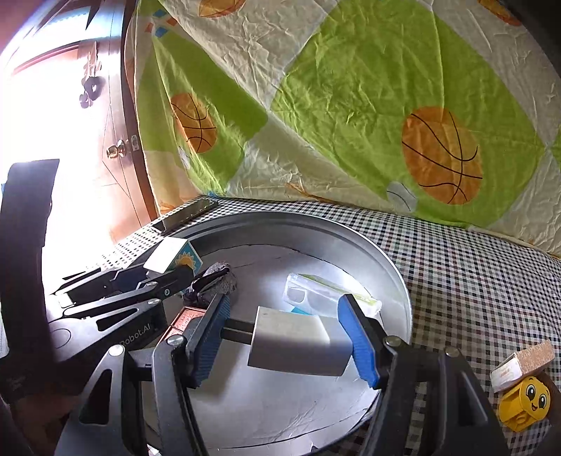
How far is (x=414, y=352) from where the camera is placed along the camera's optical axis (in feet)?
0.203

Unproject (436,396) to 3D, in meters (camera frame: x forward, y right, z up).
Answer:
(0.046, 0.054, -0.054)

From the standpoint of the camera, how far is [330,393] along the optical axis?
13.0 centimetres

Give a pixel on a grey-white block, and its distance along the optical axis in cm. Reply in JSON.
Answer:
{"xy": [298, 345], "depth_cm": 8.8}

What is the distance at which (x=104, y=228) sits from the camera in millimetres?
1039

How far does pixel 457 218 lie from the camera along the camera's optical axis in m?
0.295

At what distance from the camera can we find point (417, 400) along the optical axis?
11.1 cm

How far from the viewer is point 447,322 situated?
0.166 m

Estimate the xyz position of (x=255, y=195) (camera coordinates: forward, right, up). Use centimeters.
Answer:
(46.3, -6.0, 10.1)

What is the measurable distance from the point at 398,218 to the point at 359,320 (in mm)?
329

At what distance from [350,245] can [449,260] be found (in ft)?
0.577

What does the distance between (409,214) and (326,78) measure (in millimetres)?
282

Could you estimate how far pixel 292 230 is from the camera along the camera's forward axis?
270mm

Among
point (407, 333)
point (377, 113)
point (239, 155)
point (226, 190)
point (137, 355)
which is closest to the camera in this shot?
point (137, 355)

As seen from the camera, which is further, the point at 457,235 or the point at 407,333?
the point at 457,235

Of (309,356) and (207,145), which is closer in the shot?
(309,356)

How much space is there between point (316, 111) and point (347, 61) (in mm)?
106

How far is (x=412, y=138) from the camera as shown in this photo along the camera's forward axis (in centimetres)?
26.0
